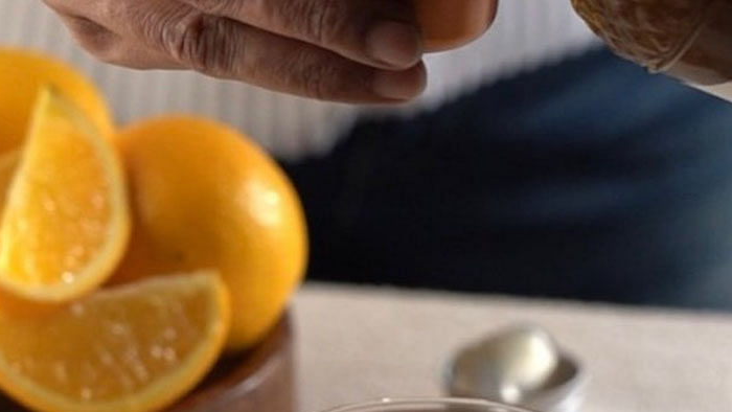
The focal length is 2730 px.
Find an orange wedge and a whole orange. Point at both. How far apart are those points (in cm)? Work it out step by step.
Orange wedge: pixel (60, 210), depth ≈ 81.7 cm
Whole orange: pixel (213, 214), depth ≈ 83.3 cm
Gap across the image ≈ 4.4 cm
Depth gap = 83.3 - 81.7 = 1.6 cm
Distance = √(gap across the image² + depth gap²) = √(4.4² + 1.6²) = 4.7 cm
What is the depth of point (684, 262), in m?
1.235
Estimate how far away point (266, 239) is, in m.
0.844
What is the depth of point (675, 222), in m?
1.222
